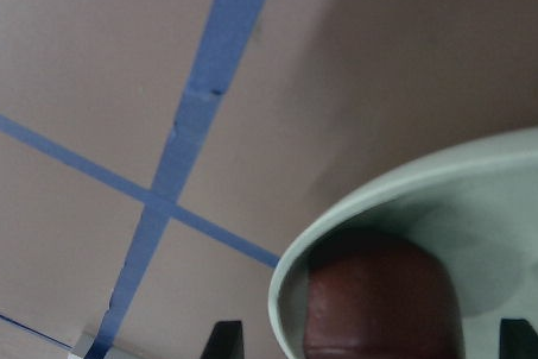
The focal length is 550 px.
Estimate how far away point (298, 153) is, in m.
0.147
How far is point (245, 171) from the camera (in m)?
0.160
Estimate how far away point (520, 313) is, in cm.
16.6
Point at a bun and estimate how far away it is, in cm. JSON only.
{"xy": [383, 323], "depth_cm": 12.9}
